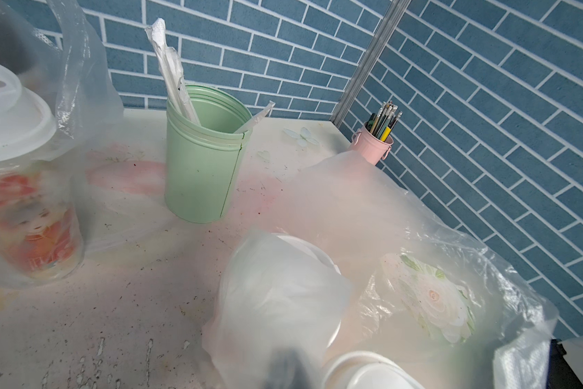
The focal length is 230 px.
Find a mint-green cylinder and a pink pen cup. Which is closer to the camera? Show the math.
Mint-green cylinder: at (205, 150), depth ≈ 28.9 cm
Pink pen cup: at (374, 150), depth ≈ 61.6 cm
Depths: 28.9 < 61.6
Closer to the camera: mint-green cylinder
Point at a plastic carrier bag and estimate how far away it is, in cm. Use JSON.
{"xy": [279, 382], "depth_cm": 7.3}
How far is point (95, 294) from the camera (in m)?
0.263
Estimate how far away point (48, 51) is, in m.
0.186
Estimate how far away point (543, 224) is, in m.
0.544
